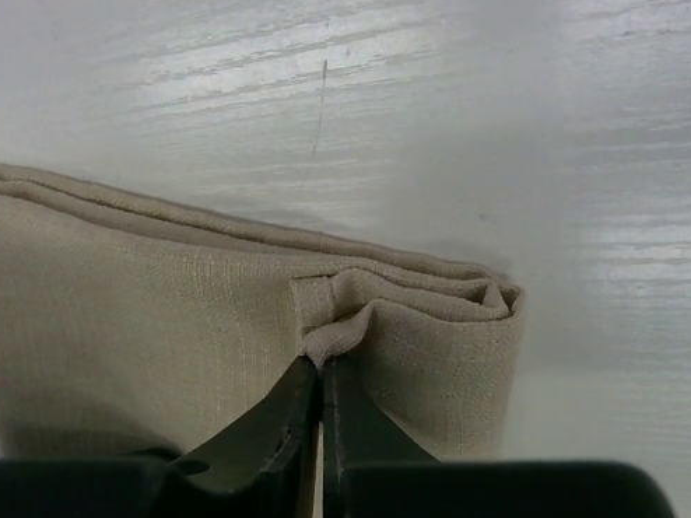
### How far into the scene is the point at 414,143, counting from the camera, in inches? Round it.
Its depth is about 5in.

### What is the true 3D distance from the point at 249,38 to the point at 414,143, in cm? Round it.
~5cm

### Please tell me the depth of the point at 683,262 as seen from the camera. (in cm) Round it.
13cm, roughly.

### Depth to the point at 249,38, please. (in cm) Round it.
It's roughly 13cm from the lens.

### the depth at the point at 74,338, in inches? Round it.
7in or so.

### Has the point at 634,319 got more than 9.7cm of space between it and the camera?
Yes

